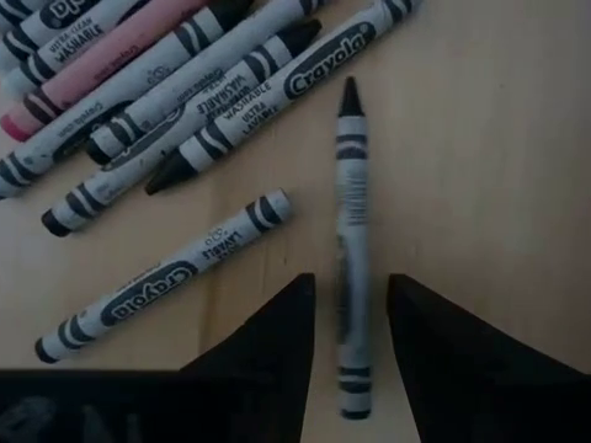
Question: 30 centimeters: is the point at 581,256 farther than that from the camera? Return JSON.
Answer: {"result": false}

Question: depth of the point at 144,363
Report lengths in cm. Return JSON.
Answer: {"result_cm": 11}

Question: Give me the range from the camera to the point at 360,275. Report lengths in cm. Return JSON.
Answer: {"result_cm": 10}

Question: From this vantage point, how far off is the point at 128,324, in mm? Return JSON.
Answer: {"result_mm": 113}

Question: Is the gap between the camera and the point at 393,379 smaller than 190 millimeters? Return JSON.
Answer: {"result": true}

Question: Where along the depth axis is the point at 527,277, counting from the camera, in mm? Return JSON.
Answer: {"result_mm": 103}

